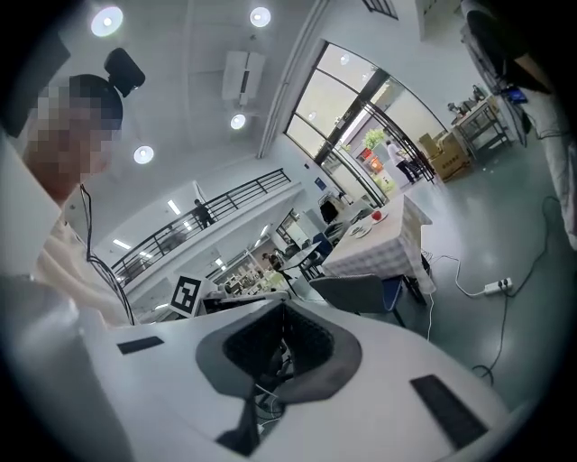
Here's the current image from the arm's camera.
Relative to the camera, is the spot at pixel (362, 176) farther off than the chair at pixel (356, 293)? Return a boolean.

True

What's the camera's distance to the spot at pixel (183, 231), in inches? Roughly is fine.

It's about 141 inches away.

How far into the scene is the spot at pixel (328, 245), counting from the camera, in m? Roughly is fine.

Its depth is about 2.37 metres.

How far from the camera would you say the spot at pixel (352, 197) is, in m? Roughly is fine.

4.15 metres or so.

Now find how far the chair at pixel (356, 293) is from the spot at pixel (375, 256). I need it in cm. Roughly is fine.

It comes to 26 centimetres.

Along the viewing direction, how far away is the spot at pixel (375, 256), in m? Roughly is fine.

Depth: 0.73 metres.

